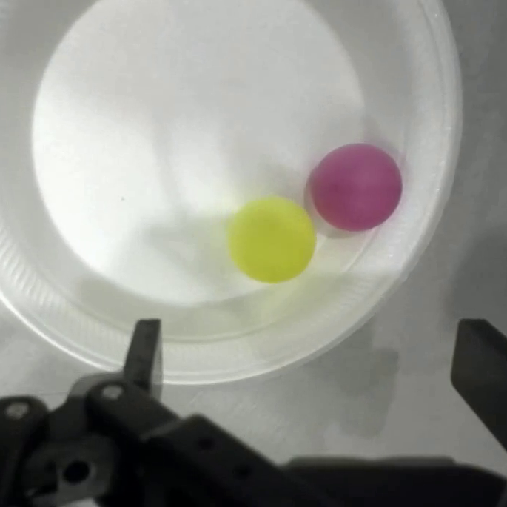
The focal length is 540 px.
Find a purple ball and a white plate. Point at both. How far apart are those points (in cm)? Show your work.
Purple ball: at (356, 187), depth ≈ 23.9 cm
White plate: at (183, 81), depth ≈ 23.9 cm
Offset across the image ≈ 8.9 cm
Depth offset = 23.9 - 23.9 = 0.0 cm
Distance = sqrt(offset across the image^2 + depth offset^2) = sqrt(8.9^2 + 0.0^2) = 8.9 cm
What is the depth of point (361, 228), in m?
0.251
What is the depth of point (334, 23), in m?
0.228
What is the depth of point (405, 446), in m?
0.341
